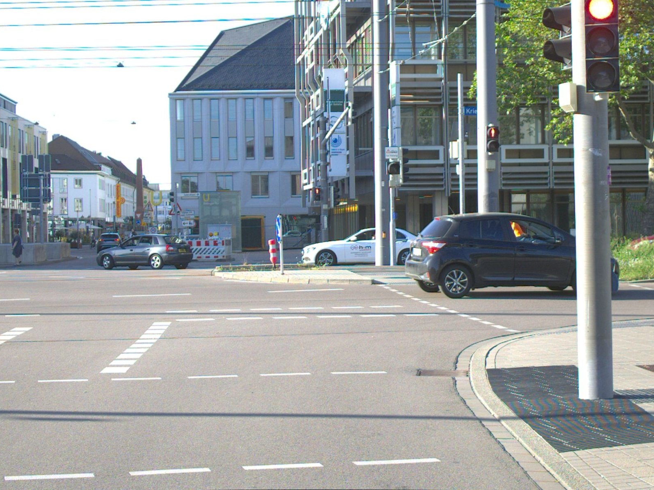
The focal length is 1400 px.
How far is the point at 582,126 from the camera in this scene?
62.6 m

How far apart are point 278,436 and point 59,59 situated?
28343 mm

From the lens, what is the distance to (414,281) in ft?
81.2

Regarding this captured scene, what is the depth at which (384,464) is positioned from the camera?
865 cm

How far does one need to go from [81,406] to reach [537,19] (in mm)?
49743

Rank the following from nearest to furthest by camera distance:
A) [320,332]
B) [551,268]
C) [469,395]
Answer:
[469,395] < [320,332] < [551,268]

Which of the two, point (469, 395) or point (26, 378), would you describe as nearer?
point (469, 395)

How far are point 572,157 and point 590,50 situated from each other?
7503mm

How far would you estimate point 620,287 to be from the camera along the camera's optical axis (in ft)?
90.3

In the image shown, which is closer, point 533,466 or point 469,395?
point 533,466

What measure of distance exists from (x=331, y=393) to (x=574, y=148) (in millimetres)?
56818

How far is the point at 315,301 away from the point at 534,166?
43185mm

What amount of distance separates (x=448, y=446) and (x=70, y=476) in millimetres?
2535

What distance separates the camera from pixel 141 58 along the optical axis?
1450 inches

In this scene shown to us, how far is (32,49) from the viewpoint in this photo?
1318 inches

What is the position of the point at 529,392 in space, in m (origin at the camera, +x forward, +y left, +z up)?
(11.88, -1.71, -1.24)

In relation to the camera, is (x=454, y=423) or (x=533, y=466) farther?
(x=454, y=423)

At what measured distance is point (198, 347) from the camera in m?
16.4

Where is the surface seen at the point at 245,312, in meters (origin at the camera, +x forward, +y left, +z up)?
(22.11, 1.29, -1.05)

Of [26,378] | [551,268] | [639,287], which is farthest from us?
[639,287]

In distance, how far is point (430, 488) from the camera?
798 centimetres

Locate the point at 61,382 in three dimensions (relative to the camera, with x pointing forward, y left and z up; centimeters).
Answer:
(1279, 242, -125)

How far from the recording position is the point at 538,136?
70.6 metres
